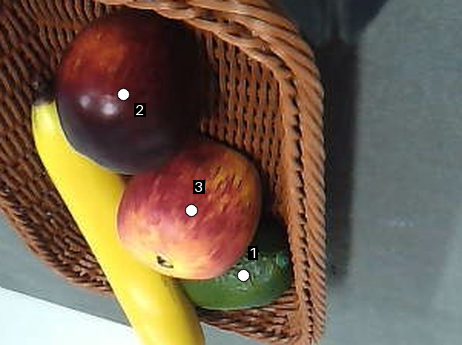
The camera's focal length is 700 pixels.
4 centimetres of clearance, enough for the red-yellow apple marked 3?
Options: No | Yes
No
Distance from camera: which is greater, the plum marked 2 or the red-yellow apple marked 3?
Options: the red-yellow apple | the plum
the red-yellow apple
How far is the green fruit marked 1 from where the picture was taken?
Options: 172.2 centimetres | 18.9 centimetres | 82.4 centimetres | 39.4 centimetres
39.4 centimetres
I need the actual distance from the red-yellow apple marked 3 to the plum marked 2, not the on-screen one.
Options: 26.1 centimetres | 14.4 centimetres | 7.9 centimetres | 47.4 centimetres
7.9 centimetres
